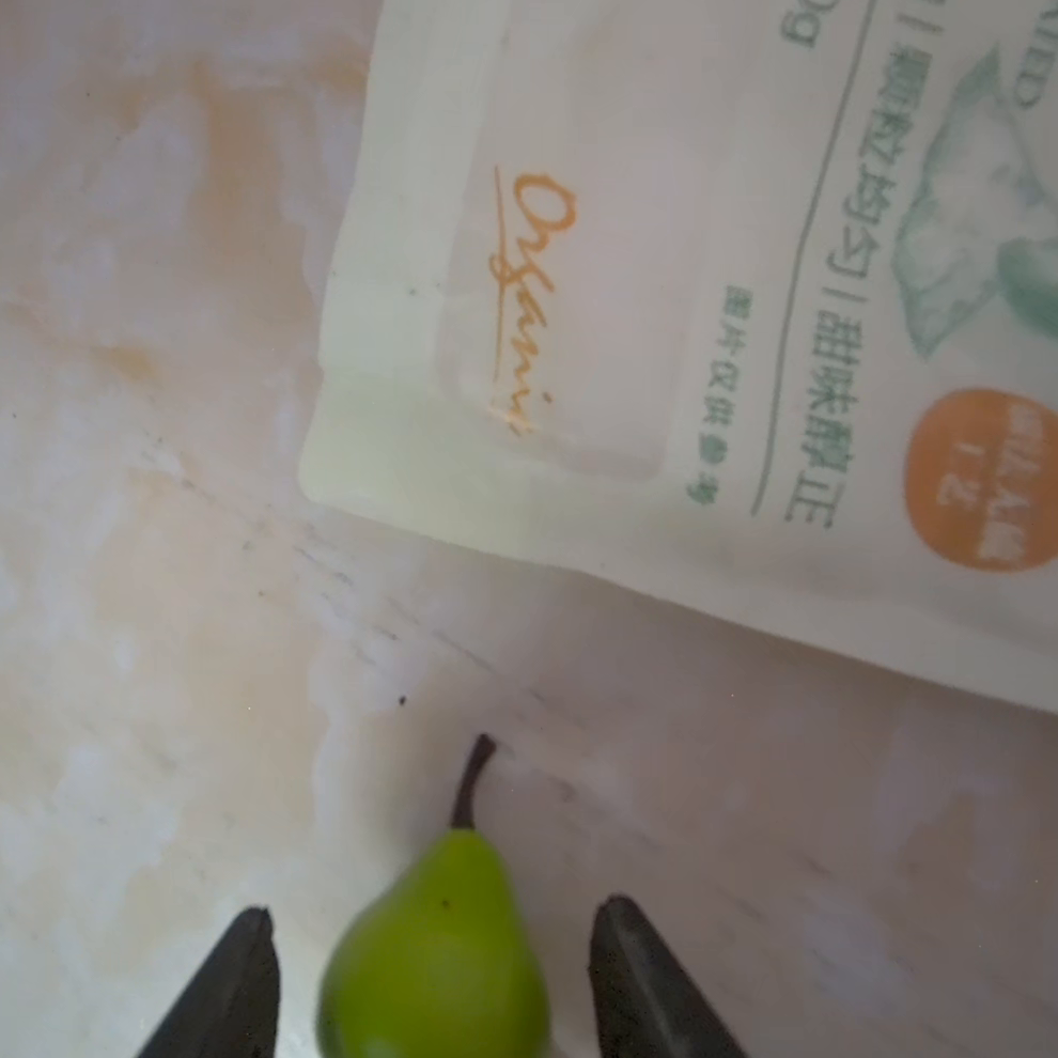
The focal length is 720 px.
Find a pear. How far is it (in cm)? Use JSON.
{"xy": [430, 988], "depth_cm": 9.3}
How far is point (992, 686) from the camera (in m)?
0.099
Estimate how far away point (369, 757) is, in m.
0.123
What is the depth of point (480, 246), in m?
0.108
